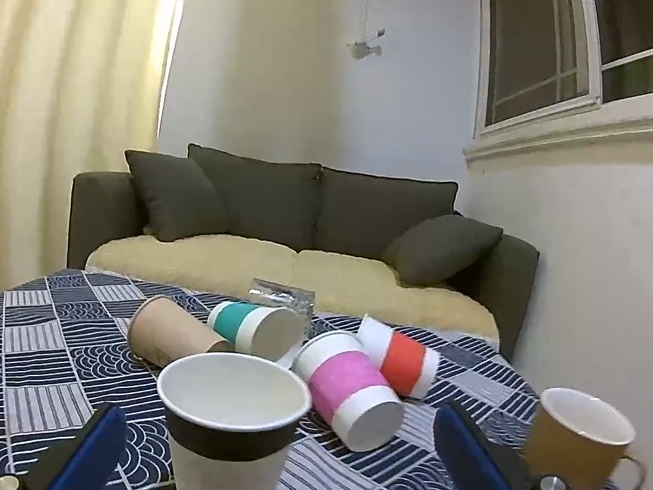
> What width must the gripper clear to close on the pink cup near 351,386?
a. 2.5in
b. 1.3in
a
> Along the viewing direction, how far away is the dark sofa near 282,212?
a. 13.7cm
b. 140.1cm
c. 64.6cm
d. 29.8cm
b
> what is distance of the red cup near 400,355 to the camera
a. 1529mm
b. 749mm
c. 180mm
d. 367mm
d
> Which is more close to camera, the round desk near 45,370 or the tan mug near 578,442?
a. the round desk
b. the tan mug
b
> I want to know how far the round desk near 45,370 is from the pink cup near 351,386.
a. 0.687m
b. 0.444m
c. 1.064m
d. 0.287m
d
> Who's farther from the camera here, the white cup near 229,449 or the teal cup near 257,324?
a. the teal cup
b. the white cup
a
